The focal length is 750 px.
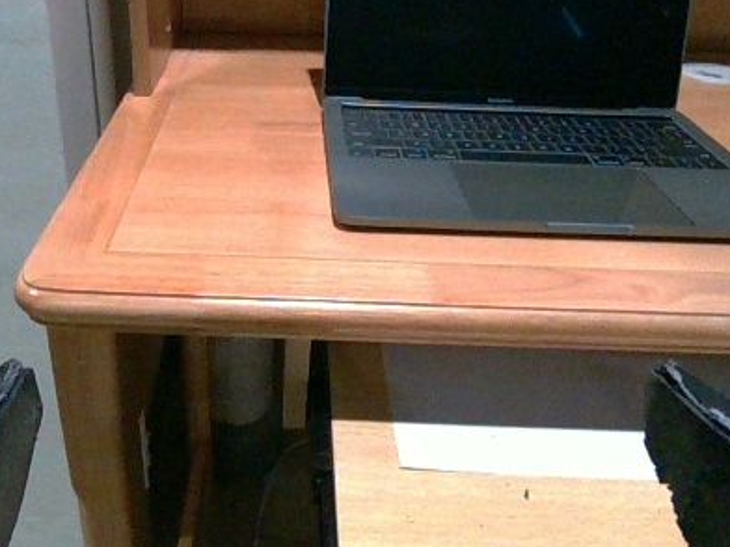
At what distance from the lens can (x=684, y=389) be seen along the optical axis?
9.7 centimetres

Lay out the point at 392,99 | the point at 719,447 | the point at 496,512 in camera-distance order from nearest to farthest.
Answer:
the point at 719,447
the point at 496,512
the point at 392,99

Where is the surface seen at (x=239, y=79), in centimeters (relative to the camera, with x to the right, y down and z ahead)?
(-11.0, -17.0, 63.5)

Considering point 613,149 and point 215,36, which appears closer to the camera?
point 613,149

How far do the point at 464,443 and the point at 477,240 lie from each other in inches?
4.40

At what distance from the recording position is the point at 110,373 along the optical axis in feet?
1.390

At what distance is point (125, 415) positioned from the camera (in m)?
0.452

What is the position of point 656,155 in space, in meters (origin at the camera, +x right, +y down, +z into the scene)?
(0.201, -0.083, 0.537)

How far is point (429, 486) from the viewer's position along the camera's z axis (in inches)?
14.48

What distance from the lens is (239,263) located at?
39.1 cm

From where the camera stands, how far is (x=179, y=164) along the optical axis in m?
0.490

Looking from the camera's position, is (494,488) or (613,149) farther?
(613,149)

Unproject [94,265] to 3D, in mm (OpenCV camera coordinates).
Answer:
(-142, -4, 377)

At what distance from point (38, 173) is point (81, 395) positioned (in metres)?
0.293

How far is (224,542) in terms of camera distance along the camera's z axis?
0.982 meters

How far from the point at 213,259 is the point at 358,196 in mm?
104

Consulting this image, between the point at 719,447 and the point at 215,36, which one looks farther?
the point at 215,36

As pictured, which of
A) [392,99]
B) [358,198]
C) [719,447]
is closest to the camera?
[719,447]

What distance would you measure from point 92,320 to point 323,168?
0.199 m

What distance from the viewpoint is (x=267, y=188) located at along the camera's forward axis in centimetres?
46.8

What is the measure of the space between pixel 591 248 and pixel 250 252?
0.624 ft

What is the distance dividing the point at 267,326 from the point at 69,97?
381 millimetres

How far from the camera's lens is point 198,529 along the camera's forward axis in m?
0.995
